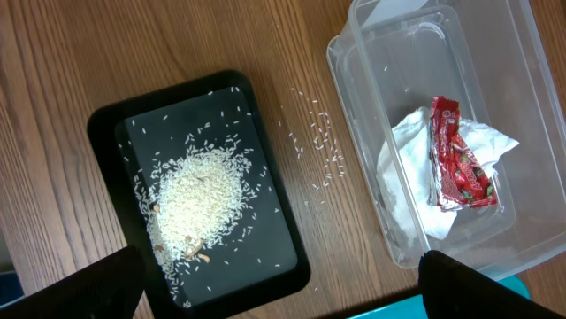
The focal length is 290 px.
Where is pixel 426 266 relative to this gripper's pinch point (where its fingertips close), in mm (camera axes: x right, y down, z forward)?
(47, 0, -3)

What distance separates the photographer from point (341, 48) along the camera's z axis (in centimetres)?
36.9

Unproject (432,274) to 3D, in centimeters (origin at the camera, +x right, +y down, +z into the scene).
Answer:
(4.6, 3.5, 8.8)

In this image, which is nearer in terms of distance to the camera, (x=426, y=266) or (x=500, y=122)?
(x=426, y=266)

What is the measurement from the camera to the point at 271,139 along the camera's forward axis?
37.0cm

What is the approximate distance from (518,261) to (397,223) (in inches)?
5.01

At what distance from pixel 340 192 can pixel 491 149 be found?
0.188 meters

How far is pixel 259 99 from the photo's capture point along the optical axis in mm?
367

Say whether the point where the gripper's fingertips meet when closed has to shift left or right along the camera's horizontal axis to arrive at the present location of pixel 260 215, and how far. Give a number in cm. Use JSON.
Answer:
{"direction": "left", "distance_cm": 3.0}

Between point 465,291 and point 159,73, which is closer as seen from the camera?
point 465,291

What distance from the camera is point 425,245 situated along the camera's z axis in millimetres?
285

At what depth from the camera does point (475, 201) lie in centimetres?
32.5

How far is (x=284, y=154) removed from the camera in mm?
372

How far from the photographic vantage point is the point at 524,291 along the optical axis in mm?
399

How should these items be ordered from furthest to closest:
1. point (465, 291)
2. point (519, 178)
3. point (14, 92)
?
point (519, 178), point (14, 92), point (465, 291)

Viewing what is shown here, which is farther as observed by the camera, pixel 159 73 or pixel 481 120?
pixel 481 120

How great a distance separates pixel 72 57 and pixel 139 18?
0.302 feet

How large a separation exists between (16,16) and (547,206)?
2.177 feet

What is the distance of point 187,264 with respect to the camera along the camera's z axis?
36.0 centimetres

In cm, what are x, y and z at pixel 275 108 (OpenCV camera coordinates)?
(-1.1, -6.7, 37.0)

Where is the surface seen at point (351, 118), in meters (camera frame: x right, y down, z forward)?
(0.088, -0.056, 0.377)

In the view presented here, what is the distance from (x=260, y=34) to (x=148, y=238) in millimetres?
292

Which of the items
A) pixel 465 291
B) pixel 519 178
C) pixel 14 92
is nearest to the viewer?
pixel 465 291

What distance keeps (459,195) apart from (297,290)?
0.224 metres

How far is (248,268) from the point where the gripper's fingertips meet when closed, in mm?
296

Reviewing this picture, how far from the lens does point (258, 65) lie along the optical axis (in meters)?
0.366

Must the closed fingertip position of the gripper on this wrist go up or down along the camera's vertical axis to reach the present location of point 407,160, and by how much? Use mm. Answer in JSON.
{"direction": "up", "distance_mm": 34}
